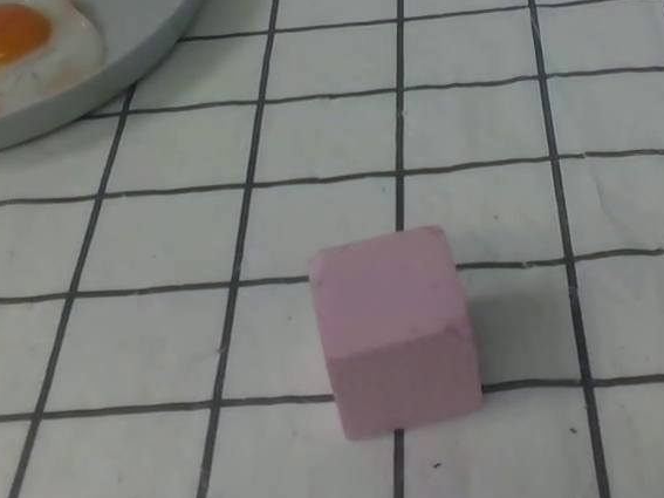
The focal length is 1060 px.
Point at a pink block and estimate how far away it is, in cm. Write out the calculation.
Pixel: (385, 286)
Opposite edges: (373, 239), (417, 424)
Span in the image = √((417 - 373)² + (424 - 239)²) = 190 px
Real span ≈ 4.6 cm
Distance = focal length · real span / span in the image = 1060 · 4.6 / 190 = 25.7 cm
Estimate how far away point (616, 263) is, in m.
0.29
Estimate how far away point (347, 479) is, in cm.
25.7
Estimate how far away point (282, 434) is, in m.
0.27
